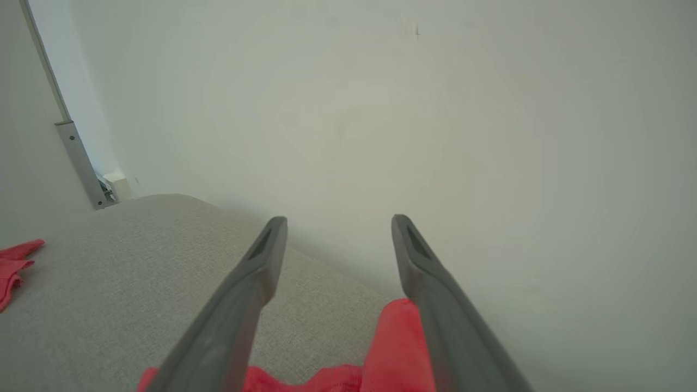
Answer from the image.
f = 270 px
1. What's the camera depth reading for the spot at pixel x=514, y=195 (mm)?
304mm
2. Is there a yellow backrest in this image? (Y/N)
N
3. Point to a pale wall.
x=380, y=108
